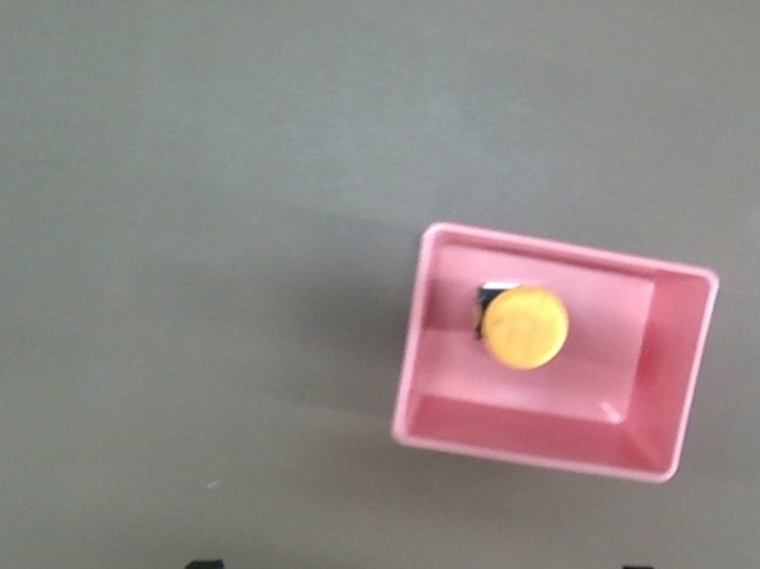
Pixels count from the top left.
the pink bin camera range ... 15.9 inches.
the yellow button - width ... 1.6 inches.
